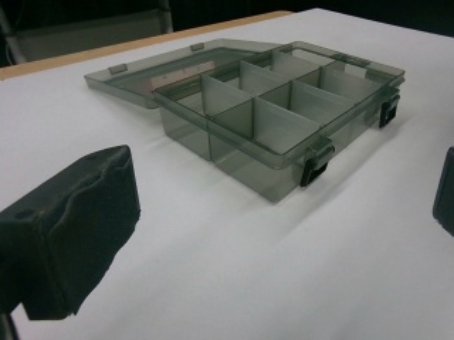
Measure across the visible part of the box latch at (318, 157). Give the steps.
Real size ~ 3.5 cm
Endpoints: (304, 186), (327, 140)
Size in the image = sqrt((327 - 304)**2 + (186 - 140)**2) = 51 px
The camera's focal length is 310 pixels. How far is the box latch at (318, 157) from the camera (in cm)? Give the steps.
Depth = focal length * real size / size in the image = 310 * 3.5 / 51 = 21.3 cm
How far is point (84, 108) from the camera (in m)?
0.299
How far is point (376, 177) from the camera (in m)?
0.236
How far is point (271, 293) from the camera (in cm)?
15.8
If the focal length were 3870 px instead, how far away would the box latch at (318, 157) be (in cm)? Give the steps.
Depth = focal length * real size / size in the image = 3870 * 3.5 / 51 = 265.6 cm
